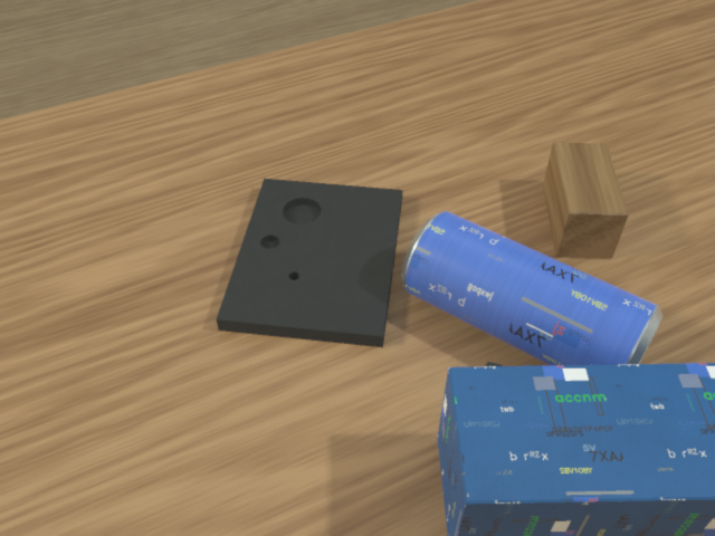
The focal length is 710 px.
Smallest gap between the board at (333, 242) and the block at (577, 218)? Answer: 0.10 m.
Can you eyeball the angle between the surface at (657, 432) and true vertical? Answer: 90°.
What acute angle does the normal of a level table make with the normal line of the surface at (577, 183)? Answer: 0°.
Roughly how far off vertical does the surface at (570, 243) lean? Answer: 0°.
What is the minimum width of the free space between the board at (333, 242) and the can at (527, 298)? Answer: 0.01 m.
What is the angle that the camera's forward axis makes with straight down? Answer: 43°.
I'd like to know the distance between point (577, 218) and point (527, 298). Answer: 0.09 m.
